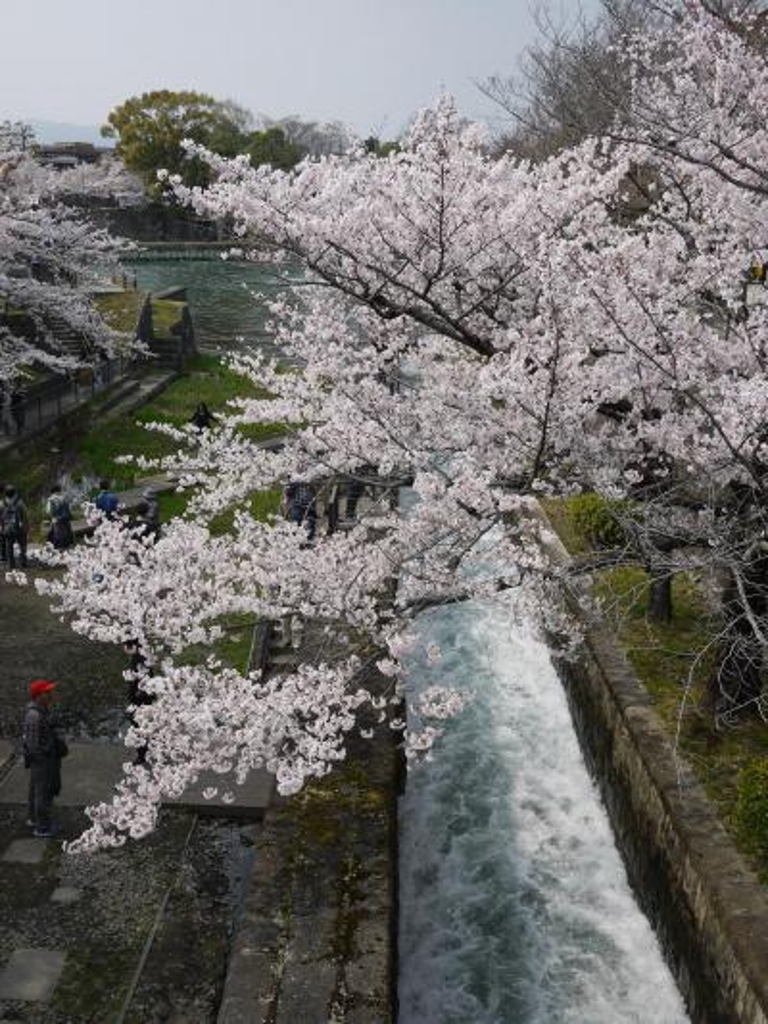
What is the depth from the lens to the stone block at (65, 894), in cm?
822.7
